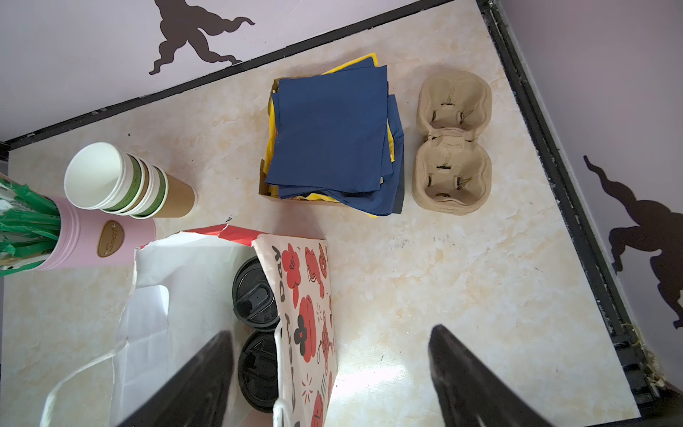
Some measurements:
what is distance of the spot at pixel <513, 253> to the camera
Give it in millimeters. 391
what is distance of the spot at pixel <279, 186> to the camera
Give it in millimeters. 400
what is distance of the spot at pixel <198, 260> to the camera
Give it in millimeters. 263
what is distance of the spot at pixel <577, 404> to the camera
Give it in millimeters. 350
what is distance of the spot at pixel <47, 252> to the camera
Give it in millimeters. 330
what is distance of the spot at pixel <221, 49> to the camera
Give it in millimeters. 515
